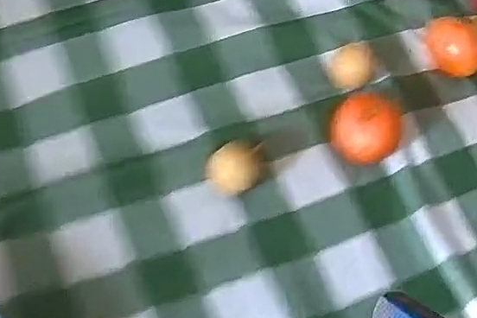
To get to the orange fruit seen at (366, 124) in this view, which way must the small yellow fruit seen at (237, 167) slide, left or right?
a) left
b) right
b) right
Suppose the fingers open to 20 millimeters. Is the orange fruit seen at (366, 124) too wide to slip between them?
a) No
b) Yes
b) Yes
